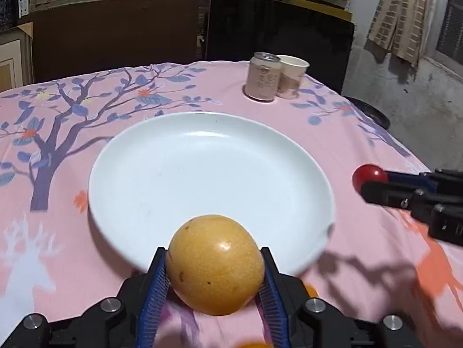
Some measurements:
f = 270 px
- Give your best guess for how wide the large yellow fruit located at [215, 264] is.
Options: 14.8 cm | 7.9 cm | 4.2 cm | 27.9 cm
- 4.2 cm
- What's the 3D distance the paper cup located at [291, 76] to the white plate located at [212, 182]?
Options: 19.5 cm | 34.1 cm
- 34.1 cm
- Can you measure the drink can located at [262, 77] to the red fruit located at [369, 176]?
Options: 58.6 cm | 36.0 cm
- 36.0 cm
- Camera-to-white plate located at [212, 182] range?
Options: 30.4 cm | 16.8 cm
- 30.4 cm
